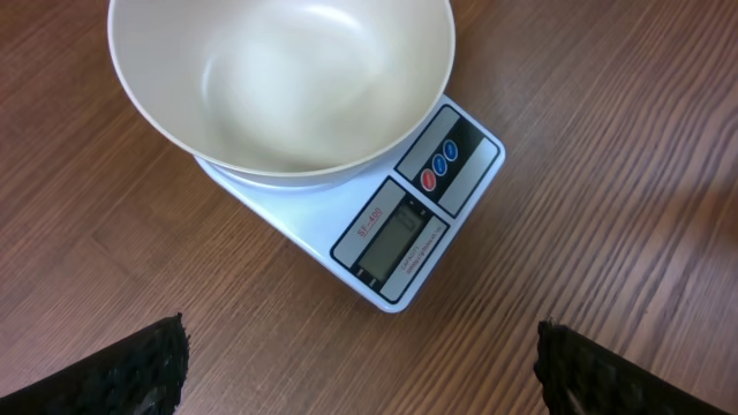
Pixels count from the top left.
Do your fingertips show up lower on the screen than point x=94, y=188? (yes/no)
yes
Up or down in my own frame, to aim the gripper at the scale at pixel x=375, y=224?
down
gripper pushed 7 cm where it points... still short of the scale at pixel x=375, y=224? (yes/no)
yes
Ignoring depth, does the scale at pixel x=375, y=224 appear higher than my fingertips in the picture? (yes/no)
yes
